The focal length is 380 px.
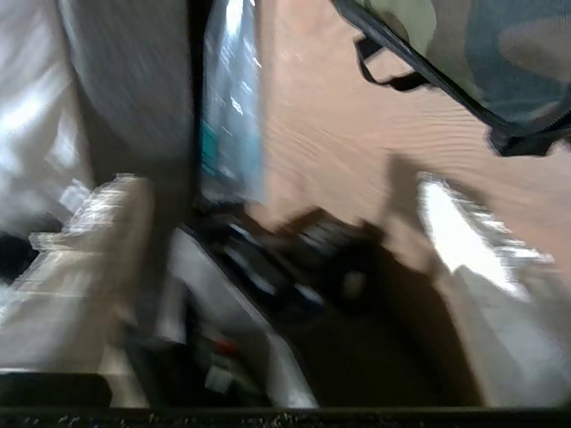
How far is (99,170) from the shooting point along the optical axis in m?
0.704

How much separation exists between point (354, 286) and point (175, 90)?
0.506 metres

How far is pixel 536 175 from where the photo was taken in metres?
0.411

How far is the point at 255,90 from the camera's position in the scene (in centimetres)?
74.7

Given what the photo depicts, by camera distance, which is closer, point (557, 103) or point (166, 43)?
point (557, 103)

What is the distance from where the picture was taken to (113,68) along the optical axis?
2.129 feet

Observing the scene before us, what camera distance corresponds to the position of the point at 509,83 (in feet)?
0.837

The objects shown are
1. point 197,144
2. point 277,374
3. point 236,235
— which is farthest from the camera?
point 197,144

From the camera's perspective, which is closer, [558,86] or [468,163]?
[558,86]

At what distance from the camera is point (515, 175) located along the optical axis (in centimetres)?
42.7

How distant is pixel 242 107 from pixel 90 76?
0.921 feet

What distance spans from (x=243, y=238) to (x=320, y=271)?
11.4cm

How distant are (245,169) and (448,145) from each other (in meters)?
0.442

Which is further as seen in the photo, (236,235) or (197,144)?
(197,144)

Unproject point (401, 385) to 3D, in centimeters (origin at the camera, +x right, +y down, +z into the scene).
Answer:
(13.4, 20.1, 45.8)

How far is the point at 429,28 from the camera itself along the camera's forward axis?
0.928 ft

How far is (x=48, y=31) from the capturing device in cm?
56.7

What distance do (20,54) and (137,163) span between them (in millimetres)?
264

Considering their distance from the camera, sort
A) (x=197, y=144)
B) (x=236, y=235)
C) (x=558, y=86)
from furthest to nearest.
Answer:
(x=197, y=144) > (x=236, y=235) > (x=558, y=86)

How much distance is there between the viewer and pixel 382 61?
512 millimetres

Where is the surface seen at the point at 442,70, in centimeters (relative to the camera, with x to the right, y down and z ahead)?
(11.2, -10.4, 28.7)

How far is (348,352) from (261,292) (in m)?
0.119

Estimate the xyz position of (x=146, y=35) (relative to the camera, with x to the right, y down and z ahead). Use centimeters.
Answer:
(-24.8, -31.6, 66.2)
